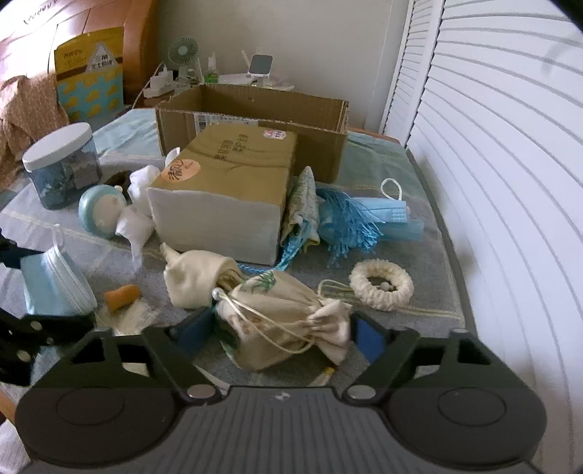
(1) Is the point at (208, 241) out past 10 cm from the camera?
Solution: Yes.
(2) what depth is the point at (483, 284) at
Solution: About 19.1 cm.
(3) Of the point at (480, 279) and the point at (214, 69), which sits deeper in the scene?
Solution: The point at (214, 69).
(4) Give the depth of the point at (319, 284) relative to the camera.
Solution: About 19.4 cm.
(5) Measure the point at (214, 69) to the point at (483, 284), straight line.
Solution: About 87.7 cm.
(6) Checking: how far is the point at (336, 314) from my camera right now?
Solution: About 12.3 cm.
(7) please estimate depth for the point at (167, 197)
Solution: About 17.0 cm.
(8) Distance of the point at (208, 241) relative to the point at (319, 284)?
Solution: About 8.6 cm.
